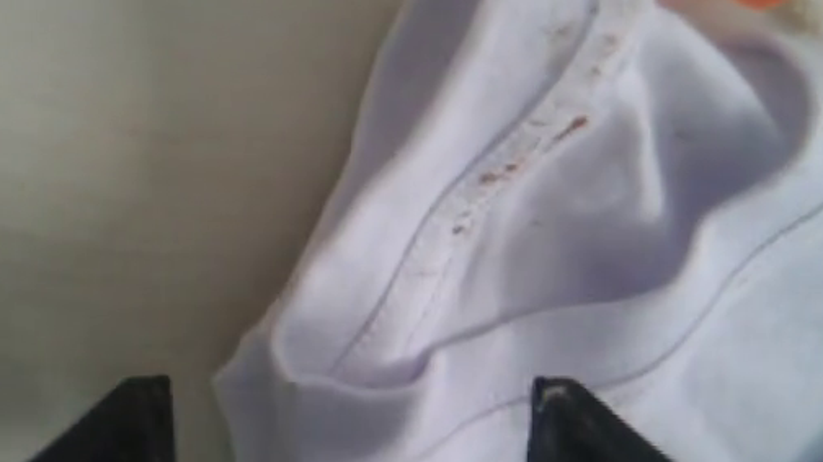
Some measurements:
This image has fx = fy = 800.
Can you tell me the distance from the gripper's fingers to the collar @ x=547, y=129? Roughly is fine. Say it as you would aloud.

Six centimetres.

